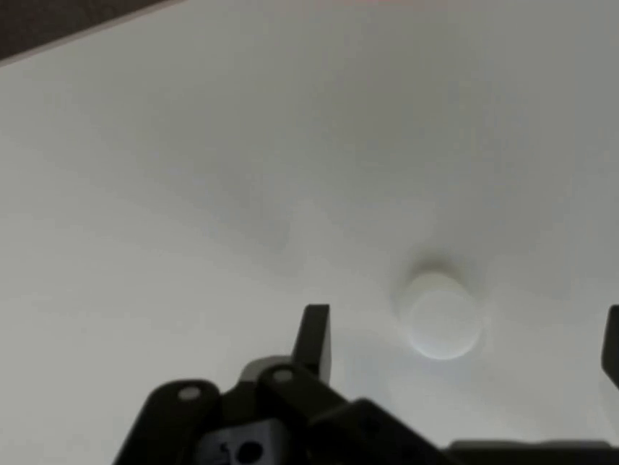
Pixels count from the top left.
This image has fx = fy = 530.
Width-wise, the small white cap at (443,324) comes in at 0.027 m.
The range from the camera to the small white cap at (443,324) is 0.177 m.
